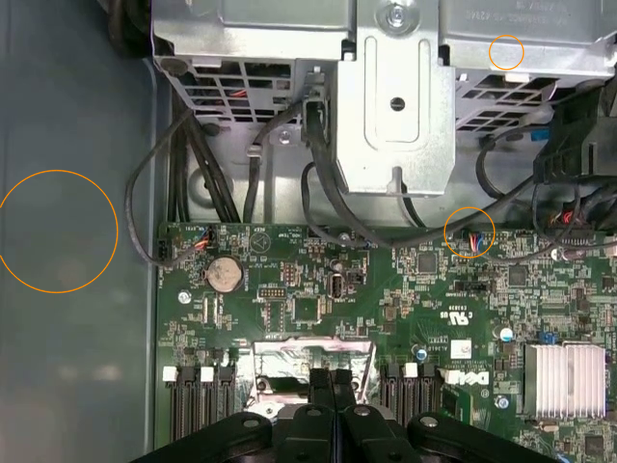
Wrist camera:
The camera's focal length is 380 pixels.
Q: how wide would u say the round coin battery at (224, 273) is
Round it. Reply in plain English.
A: Approximately 2 centimeters.
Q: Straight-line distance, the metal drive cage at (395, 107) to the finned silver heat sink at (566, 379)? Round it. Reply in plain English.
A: The distance is about 20 centimeters.
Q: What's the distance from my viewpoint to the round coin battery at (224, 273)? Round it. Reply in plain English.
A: Close to 22 centimeters.
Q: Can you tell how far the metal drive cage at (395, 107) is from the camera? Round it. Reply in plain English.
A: The camera is 15 centimeters from the metal drive cage at (395, 107).
